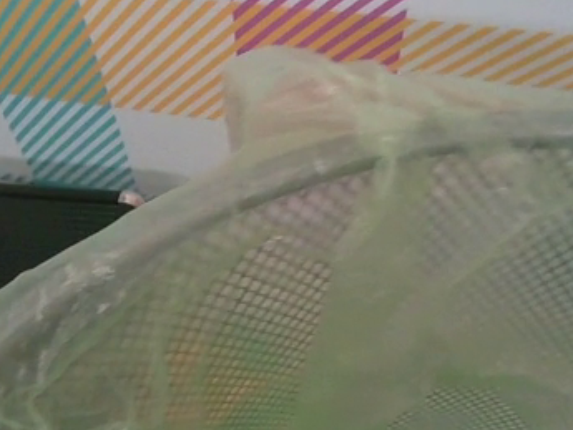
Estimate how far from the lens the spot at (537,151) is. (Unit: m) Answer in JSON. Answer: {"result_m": 0.127}
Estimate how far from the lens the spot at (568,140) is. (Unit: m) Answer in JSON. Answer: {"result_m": 0.127}
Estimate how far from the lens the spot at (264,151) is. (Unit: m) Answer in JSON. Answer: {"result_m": 0.124}
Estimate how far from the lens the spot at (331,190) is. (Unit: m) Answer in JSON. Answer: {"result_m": 0.122}
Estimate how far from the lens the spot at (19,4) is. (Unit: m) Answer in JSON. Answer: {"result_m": 0.365}
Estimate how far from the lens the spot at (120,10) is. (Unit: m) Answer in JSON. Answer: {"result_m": 0.356}
